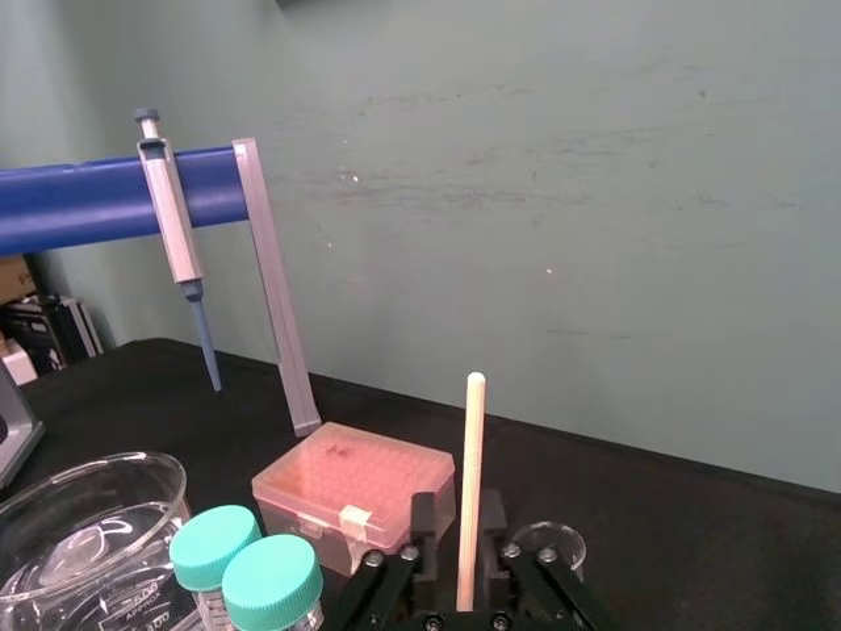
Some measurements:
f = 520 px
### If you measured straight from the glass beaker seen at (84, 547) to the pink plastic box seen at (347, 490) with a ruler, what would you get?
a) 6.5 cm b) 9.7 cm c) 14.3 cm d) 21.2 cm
c) 14.3 cm

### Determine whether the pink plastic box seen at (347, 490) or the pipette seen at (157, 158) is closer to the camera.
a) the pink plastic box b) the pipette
a) the pink plastic box

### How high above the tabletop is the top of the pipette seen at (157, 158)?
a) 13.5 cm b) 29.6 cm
b) 29.6 cm

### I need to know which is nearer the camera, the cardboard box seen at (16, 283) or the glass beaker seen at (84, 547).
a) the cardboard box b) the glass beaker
b) the glass beaker

